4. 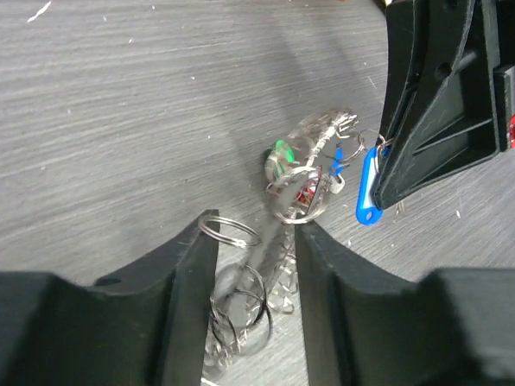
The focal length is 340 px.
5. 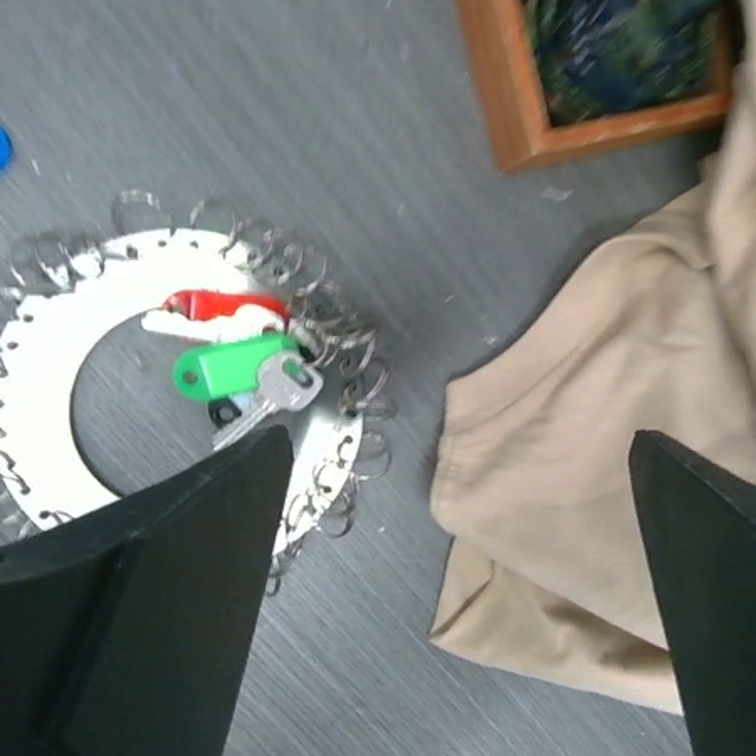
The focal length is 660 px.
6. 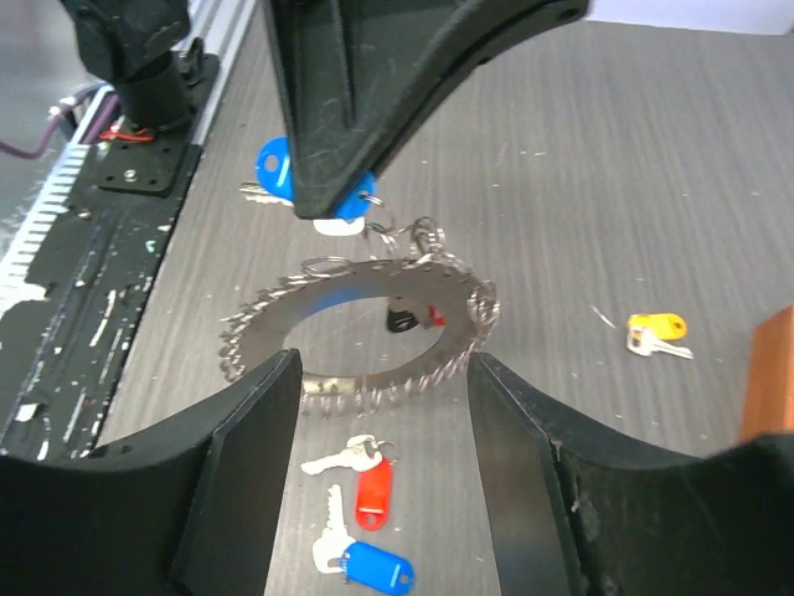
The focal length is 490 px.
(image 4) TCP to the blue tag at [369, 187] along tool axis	4 centimetres
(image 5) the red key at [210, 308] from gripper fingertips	16 centimetres
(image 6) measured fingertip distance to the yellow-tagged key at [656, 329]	33 centimetres
